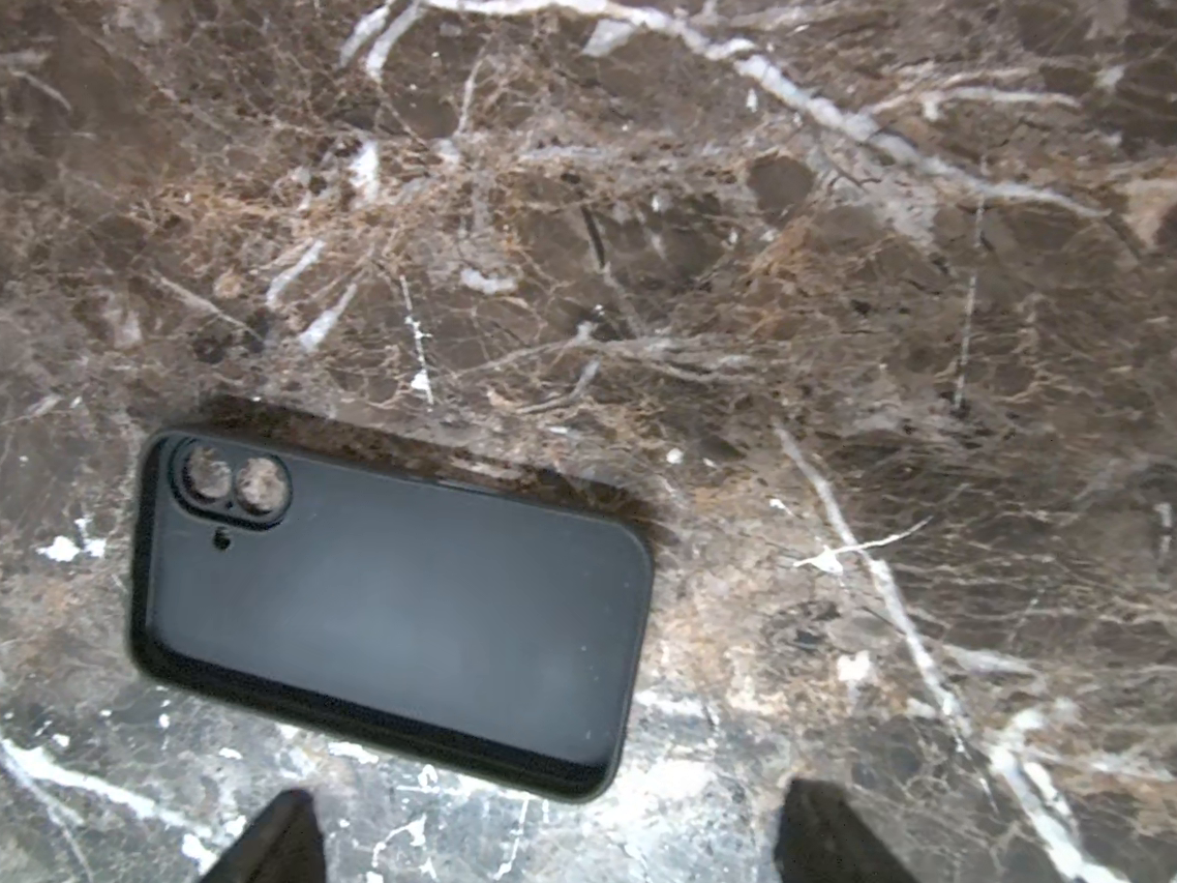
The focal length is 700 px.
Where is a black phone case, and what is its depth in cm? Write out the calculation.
Pixel: (414, 616)
Edges: (133, 555), (637, 669)
Size in the image = √((637 - 133)² + (669 - 555)²) = 517 px
Physical size ≈ 15.3 cm
Distance from the camera = focal length · physical size / size in the image = 700 · 15.3 / 517 = 20.7 cm
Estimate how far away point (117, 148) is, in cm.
21.1
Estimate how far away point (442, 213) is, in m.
0.194
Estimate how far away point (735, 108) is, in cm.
17.9
